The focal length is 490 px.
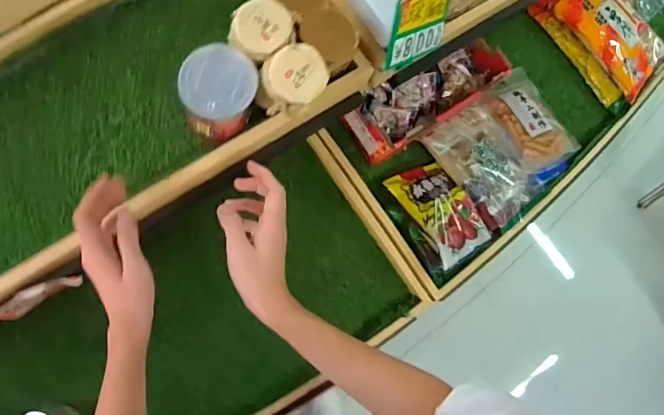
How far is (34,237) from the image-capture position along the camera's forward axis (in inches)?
22.19

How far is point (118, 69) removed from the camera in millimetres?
626

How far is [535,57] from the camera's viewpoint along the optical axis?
121.3cm

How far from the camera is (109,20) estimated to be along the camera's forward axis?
0.631m

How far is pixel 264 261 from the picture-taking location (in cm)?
50.1

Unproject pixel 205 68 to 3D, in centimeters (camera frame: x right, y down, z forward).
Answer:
(-13.9, -15.3, 51.4)

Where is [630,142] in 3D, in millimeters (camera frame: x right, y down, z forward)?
(1351, -246, 1899)

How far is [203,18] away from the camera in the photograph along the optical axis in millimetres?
663

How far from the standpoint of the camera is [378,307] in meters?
0.979

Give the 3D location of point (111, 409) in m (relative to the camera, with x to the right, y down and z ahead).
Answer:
(-0.216, 0.213, 0.434)

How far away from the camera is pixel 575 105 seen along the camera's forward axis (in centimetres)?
120.7

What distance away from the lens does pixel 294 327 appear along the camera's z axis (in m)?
0.511

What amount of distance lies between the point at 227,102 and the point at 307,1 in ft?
0.515

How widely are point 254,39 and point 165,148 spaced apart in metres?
0.198
